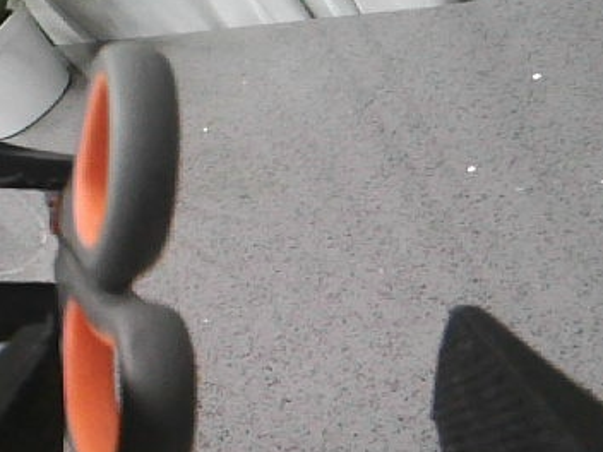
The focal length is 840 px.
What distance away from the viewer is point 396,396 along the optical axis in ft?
1.614

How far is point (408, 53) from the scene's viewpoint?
0.741 metres

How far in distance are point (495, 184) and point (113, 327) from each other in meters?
0.490

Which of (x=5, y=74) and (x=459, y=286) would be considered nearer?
(x=459, y=286)

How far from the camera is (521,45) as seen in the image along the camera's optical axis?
664 millimetres

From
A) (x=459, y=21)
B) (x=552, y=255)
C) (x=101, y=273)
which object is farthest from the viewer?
(x=459, y=21)

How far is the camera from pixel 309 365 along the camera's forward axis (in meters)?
0.542

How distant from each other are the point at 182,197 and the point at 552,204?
1.170 feet

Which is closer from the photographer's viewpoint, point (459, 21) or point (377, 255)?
point (377, 255)

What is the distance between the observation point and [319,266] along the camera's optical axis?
1.980ft

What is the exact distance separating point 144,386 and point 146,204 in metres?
0.026

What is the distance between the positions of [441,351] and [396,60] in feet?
2.137

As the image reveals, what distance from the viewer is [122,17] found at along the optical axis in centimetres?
109.7

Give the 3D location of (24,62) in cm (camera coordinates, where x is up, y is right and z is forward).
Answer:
(21.4, -36.4, 107.3)

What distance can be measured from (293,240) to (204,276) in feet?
0.267

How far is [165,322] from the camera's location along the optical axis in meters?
0.103

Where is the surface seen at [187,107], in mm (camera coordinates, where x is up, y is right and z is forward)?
(129, -124, 899)

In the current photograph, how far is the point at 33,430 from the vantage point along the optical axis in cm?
9.7

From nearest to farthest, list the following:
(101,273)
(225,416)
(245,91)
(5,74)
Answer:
(101,273) → (225,416) → (245,91) → (5,74)

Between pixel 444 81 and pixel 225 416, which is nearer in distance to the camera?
pixel 225 416

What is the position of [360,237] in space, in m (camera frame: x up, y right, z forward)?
(-0.008, 0.042, 0.603)

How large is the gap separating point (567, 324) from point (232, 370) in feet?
0.729

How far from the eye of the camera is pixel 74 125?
1.032 metres
